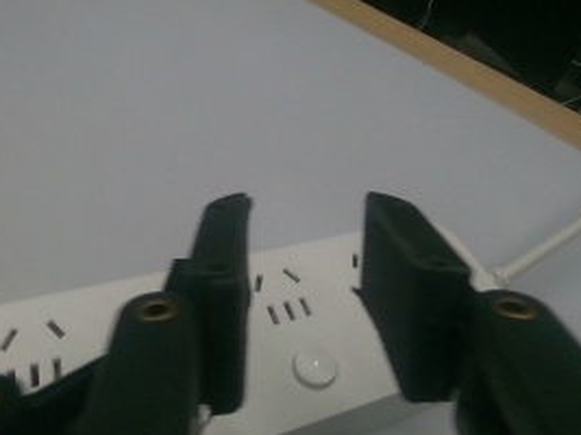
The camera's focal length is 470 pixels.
Of the pair the point at (399,407) and the point at (207,257), the one farther out is the point at (399,407).
The estimated depth of the strip seen at (57,322) from the camera is 15 cm.
Of the point at (155,94) and the point at (22,135), the lower depth value goes to the point at (22,135).
Of the point at (136,29) and the point at (297,425), the more remote from the camera is the point at (136,29).
The estimated depth of the point at (366,118) from the camera is 32 cm.
